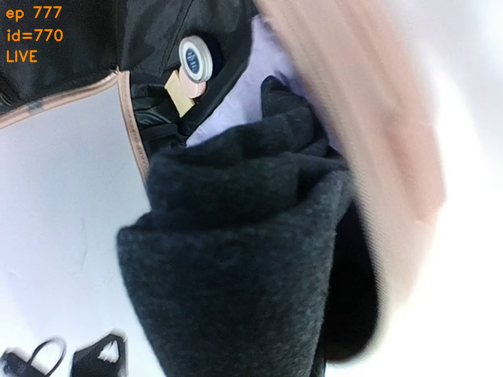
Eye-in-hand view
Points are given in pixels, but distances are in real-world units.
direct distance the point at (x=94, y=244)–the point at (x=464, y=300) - 60 centimetres
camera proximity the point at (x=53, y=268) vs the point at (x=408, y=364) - the point at (x=408, y=364)
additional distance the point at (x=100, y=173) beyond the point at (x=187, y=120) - 9 centimetres
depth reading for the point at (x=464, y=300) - 16 centimetres
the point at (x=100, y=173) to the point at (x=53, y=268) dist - 23 centimetres
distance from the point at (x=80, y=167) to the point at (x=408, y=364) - 66 centimetres
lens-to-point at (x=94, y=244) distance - 49 centimetres
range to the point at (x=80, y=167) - 50 centimetres
